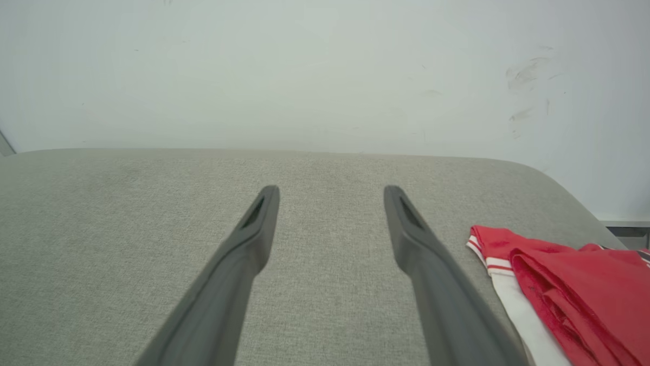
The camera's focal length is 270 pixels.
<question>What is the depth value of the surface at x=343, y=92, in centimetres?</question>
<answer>I'd say 58.6 centimetres.</answer>
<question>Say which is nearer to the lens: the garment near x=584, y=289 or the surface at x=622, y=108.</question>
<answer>The garment near x=584, y=289, it seems.</answer>
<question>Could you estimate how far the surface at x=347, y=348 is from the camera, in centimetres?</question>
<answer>20.6 centimetres, roughly.</answer>
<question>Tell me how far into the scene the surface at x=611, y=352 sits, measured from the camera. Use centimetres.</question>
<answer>Depth: 16.5 centimetres.</answer>
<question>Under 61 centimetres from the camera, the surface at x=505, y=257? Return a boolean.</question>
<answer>true</answer>
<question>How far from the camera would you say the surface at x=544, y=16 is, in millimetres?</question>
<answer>I'd say 476 millimetres.</answer>
